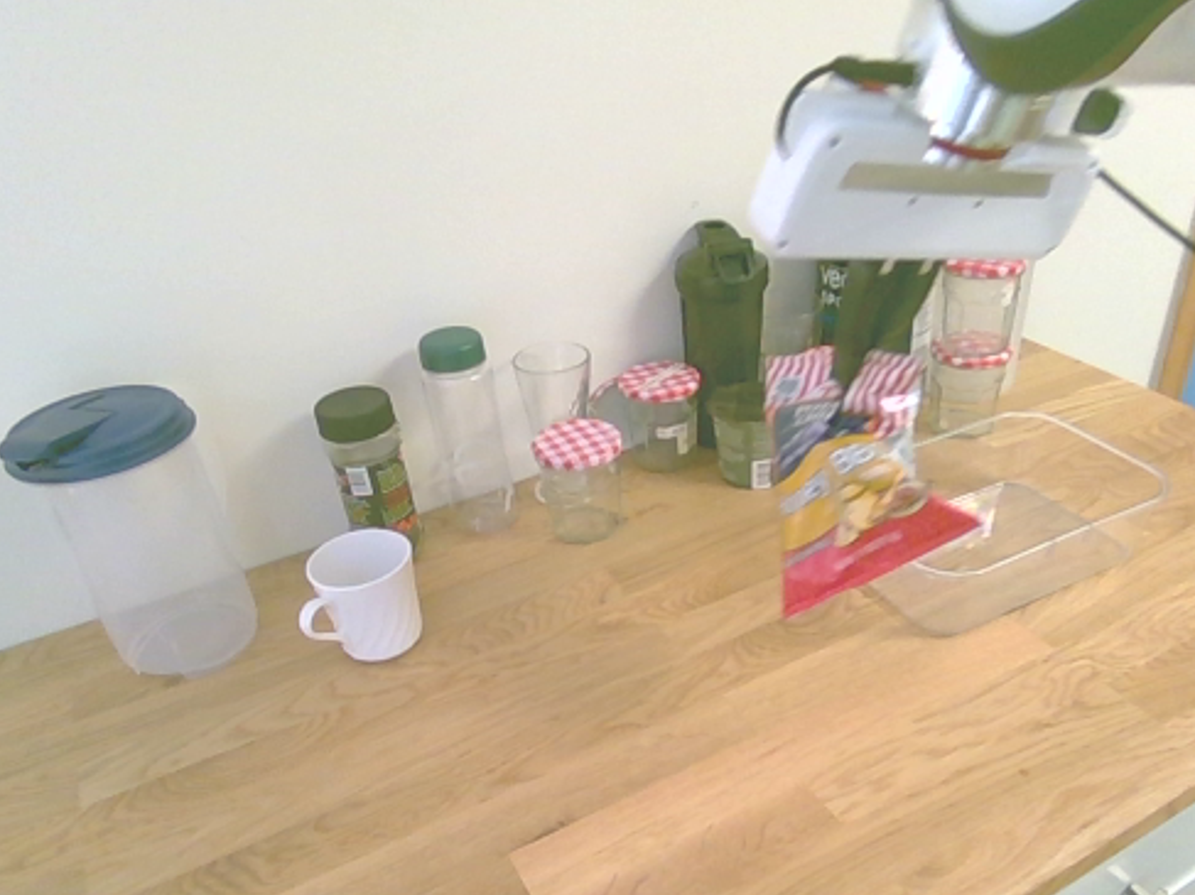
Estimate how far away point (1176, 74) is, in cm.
37.9
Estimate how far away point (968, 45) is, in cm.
36.2
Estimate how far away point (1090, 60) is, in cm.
33.7
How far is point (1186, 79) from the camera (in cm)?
39.0
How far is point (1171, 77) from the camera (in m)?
0.380
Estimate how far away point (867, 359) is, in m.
0.604
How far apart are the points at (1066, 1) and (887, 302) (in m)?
0.251
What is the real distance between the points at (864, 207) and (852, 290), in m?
0.073
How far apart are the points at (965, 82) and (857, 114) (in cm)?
5.1
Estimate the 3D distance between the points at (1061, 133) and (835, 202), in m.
0.120
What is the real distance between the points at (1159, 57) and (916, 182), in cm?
16.5
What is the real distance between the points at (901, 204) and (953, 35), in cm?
15.0
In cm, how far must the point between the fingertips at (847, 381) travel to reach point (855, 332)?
4.6
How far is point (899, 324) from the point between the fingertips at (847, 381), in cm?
5.1
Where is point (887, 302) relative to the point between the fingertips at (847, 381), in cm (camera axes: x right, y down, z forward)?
1.2, -3.5, -5.4
